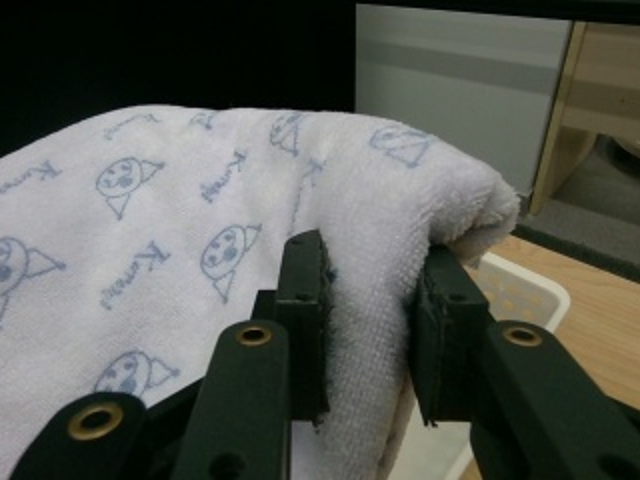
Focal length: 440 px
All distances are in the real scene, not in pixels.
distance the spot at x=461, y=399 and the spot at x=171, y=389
6.5 cm.

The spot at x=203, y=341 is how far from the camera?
10.9 cm.

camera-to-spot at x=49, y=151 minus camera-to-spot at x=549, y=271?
-24.1 cm.

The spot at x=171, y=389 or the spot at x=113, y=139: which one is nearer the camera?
The spot at x=171, y=389.

